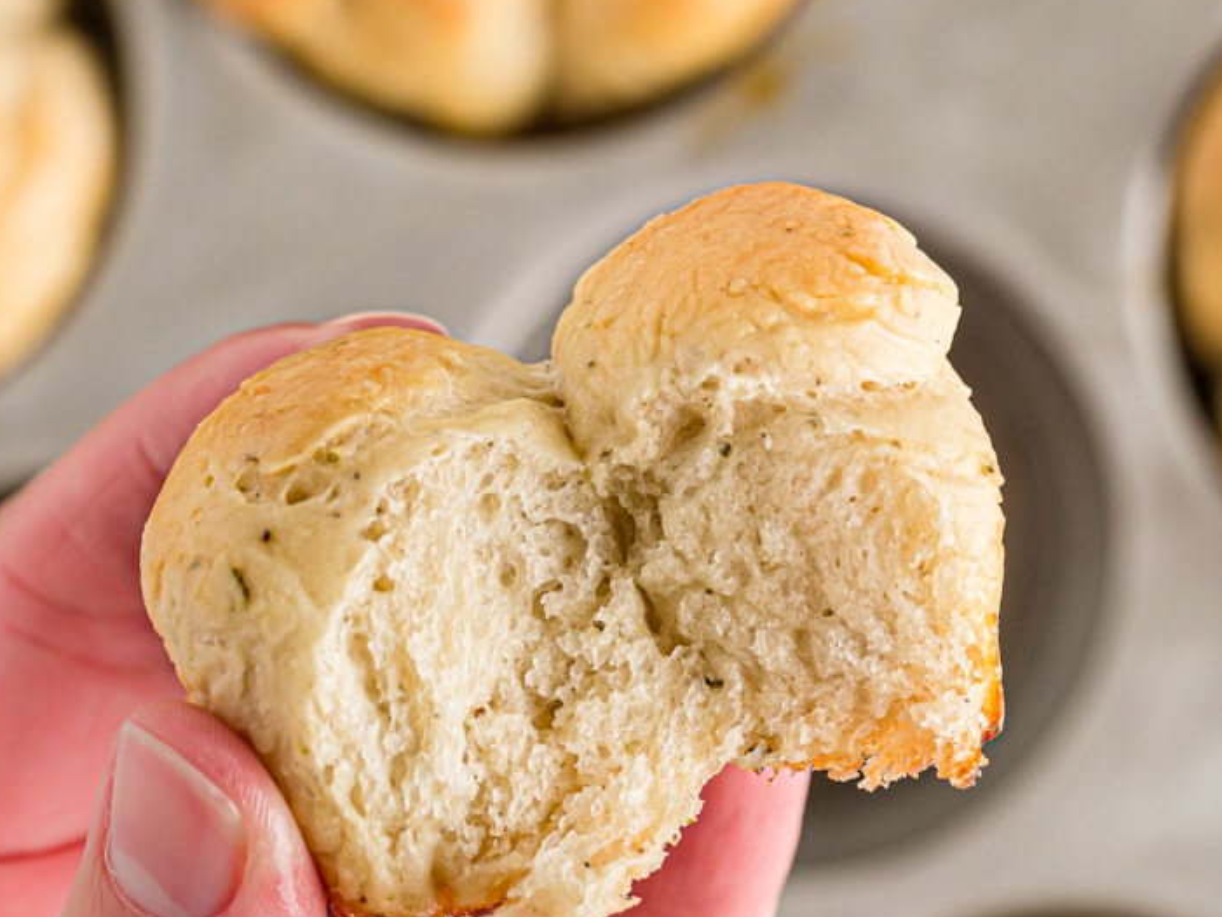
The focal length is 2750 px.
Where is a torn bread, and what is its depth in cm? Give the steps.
Location: (595, 567)
Opposite edges: (232, 724), (971, 410)
Apparent span = √((971 − 232)² + (724 − 410)²) = 803 px
Actual span ≈ 6.1 cm
Depth = focal length × actual span ÷ apparent span = 2750 × 6.1 ÷ 803 = 20.9 cm
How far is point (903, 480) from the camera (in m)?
0.203
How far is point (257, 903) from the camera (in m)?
0.197
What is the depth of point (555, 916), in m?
0.217
